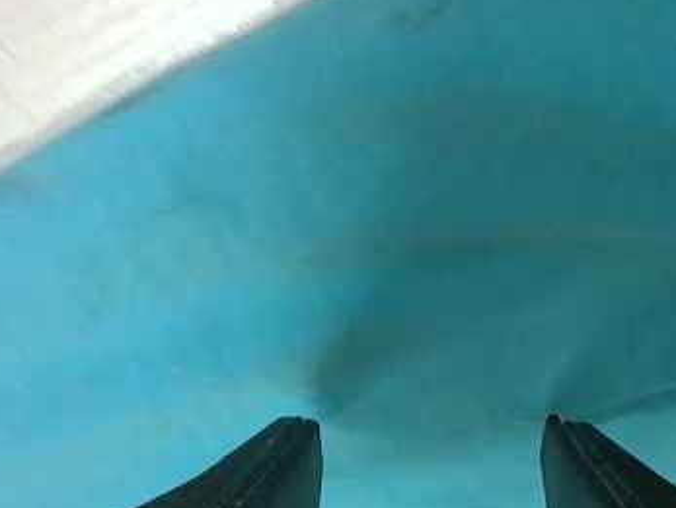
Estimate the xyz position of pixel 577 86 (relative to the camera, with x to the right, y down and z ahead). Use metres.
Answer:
(0.037, -0.026, 0.118)

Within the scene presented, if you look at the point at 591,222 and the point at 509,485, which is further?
the point at 509,485

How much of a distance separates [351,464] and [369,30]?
0.303 feet

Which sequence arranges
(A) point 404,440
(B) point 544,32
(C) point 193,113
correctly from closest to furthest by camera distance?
(B) point 544,32 → (C) point 193,113 → (A) point 404,440

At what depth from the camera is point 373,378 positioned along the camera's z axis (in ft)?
0.504

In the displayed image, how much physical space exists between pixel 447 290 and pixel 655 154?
0.044m

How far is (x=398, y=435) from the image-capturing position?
0.160 meters

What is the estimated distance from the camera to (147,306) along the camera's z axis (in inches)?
6.27

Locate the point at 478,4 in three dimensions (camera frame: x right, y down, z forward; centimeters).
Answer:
(2.1, -3.7, 11.7)

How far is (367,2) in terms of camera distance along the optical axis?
0.122m

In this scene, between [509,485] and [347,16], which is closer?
[347,16]

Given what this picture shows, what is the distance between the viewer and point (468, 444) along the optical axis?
15.7cm

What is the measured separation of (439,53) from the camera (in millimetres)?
122

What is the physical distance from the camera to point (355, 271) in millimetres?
143

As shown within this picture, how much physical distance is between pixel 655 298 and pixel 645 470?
0.036m

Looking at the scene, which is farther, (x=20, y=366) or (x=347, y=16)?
(x=20, y=366)

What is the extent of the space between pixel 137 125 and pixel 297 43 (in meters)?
0.033

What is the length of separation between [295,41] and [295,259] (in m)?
0.039

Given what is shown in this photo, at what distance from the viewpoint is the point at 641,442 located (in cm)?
14.6

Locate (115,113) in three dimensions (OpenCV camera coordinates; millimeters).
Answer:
(-38, -24, 141)

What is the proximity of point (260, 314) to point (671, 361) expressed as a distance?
0.078 meters

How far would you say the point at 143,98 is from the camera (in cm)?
13.8

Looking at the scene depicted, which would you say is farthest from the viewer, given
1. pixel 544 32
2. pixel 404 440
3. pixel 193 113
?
pixel 404 440
